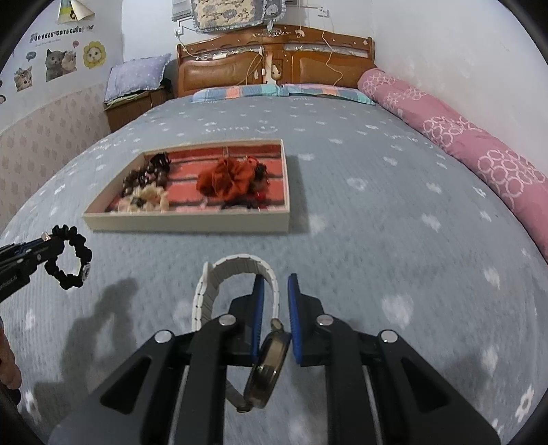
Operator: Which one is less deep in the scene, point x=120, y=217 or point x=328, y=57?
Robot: point x=120, y=217
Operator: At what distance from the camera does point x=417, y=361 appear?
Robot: roughly 2 in
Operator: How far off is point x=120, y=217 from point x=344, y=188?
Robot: roughly 13 in
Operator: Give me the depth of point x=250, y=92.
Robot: roughly 48 in
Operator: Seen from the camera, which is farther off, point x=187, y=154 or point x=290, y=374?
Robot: point x=187, y=154
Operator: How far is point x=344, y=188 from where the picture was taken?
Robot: roughly 13 in
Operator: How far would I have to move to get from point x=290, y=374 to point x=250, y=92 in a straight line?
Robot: roughly 58 in
